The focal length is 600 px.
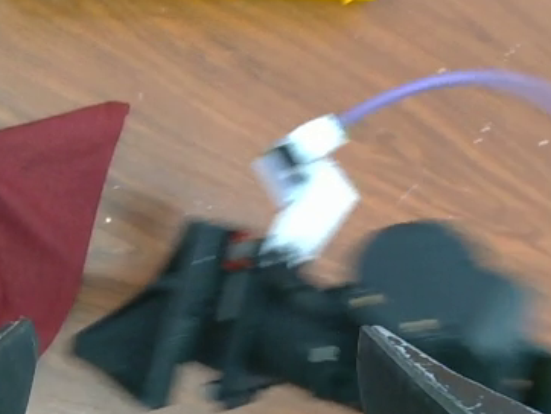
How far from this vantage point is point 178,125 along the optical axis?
485mm

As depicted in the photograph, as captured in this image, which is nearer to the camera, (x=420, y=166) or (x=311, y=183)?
(x=311, y=183)

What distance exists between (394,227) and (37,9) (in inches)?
13.14

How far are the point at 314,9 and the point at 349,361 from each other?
1.259 feet

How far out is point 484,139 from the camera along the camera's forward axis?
668 mm

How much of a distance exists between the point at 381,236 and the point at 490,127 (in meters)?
0.473

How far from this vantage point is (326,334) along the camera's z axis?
0.301 m

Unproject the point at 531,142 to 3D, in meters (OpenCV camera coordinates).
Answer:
(0.292, -0.073, 0.707)

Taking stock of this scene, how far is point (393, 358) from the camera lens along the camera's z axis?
123 mm

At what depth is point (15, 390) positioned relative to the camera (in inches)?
5.07

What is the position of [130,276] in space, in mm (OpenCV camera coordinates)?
(-111, 53, 445)

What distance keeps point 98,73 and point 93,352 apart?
0.230 m

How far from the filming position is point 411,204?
1.970 feet

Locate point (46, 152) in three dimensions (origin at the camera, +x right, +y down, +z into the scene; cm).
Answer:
(-16.5, -3.9, 41.8)

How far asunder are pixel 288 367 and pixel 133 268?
18.6 cm

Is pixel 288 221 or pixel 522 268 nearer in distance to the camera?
pixel 288 221

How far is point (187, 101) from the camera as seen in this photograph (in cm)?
49.2

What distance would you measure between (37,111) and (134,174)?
85mm

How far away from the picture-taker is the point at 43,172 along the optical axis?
41.7 cm

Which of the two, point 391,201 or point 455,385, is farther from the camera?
point 391,201

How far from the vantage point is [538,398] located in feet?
0.879

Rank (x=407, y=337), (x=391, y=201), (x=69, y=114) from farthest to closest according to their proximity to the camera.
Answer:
1. (x=391, y=201)
2. (x=69, y=114)
3. (x=407, y=337)

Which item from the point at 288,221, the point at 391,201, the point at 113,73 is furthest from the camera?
the point at 391,201
